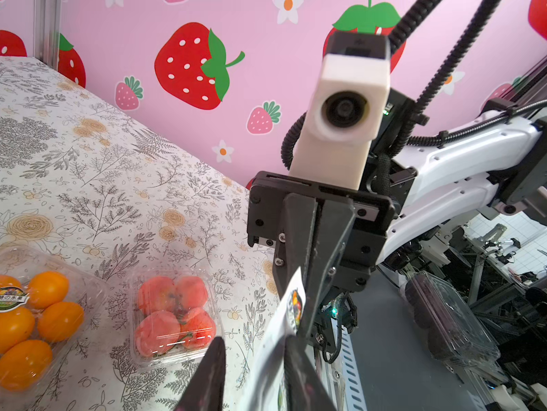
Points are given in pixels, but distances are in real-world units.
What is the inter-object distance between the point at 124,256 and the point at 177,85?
44.3cm

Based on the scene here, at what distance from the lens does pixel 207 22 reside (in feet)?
1.666

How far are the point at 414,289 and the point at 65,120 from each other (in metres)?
0.844

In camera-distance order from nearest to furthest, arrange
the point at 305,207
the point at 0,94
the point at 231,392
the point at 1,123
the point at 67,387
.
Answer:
the point at 305,207 < the point at 67,387 < the point at 231,392 < the point at 1,123 < the point at 0,94

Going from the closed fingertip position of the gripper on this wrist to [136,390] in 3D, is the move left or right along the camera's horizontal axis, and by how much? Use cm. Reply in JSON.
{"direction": "left", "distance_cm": 12.3}

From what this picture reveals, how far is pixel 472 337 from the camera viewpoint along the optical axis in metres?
0.494

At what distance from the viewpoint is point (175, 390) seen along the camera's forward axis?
0.220m

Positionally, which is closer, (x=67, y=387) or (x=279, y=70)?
(x=67, y=387)

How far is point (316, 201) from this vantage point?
5.44 inches

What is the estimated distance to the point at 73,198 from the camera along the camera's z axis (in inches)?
12.15

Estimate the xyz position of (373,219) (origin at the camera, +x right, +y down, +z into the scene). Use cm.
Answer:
(6.2, 0.9, 14.9)

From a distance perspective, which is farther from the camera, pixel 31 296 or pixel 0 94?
pixel 0 94

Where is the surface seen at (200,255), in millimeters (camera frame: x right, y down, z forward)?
(-120, 77, 364)

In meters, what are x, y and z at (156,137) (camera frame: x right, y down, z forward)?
(-0.292, -0.157, 0.555)

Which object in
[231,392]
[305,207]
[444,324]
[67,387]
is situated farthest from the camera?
[444,324]

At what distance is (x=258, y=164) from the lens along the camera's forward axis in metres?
0.639

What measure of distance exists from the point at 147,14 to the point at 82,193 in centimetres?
42.7

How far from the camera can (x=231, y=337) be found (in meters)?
0.293

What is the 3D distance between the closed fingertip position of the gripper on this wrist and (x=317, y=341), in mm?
304

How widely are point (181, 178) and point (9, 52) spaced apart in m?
0.475

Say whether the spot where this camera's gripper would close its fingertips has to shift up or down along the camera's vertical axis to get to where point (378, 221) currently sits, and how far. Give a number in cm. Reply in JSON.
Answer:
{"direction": "up", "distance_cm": 4.4}

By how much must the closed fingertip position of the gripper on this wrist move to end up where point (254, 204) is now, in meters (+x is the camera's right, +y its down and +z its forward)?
(-0.008, -0.053, 0.065)

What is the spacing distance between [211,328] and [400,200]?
0.246 metres

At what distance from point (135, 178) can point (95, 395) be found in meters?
0.317

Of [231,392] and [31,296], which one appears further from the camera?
[231,392]

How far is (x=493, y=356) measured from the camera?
1.638 feet

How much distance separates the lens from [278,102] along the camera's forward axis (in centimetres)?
56.7
